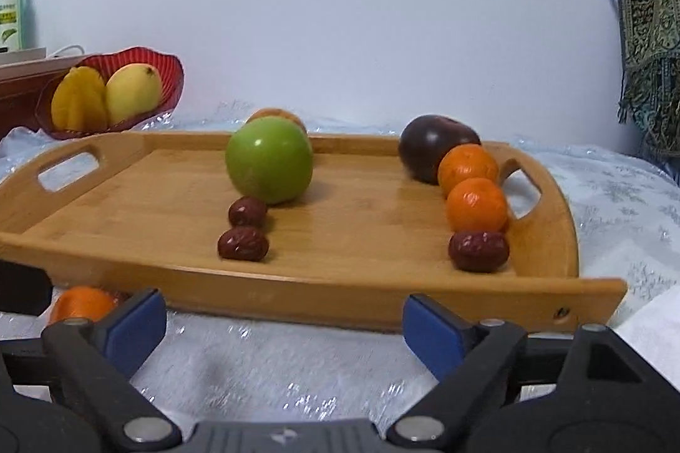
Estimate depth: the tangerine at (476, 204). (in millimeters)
244
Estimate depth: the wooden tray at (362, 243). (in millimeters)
254
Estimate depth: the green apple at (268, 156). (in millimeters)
290
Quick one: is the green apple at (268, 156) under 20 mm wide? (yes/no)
no
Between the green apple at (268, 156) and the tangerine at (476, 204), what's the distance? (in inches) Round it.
5
